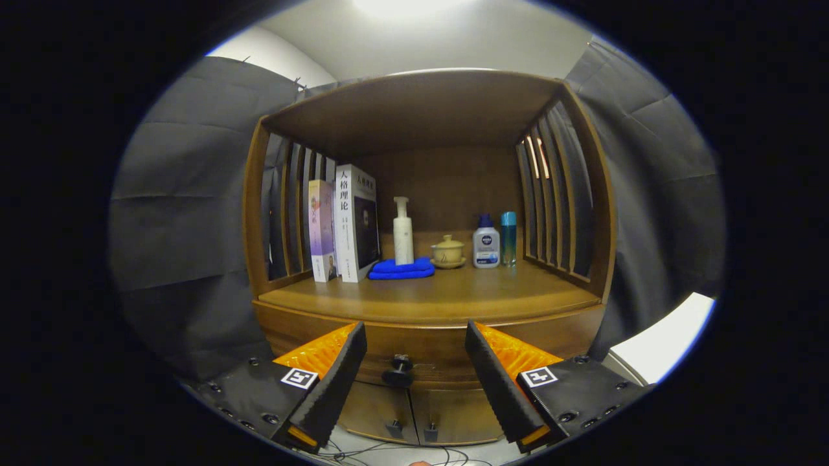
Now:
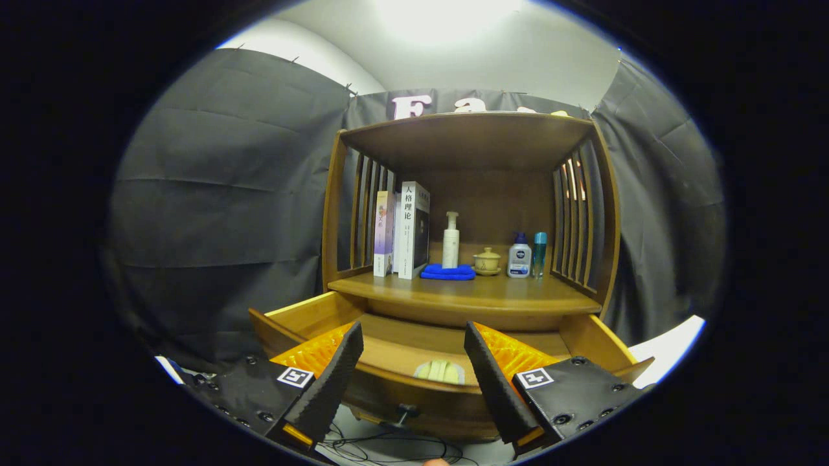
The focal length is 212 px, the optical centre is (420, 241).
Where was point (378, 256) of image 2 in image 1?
[316, 258]
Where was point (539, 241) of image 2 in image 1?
[507, 222]
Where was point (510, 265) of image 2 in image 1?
[476, 254]
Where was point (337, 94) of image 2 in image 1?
[284, 88]
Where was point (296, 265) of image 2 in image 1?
[245, 274]
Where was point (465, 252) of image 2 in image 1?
[422, 243]
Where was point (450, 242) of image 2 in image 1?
[401, 233]
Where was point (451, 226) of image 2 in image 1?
[400, 214]
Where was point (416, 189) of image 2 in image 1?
[353, 174]
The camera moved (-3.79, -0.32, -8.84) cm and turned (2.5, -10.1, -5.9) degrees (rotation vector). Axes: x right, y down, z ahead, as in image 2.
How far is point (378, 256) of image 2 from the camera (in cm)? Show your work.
Same point in image 1: (316, 258)
Lens distortion: too large to triangulate
Depth by eye ≈ 50.7 cm
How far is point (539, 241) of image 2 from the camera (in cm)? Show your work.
Same point in image 1: (507, 222)
Lens distortion: too large to triangulate
Depth by eye ≈ 49.7 cm
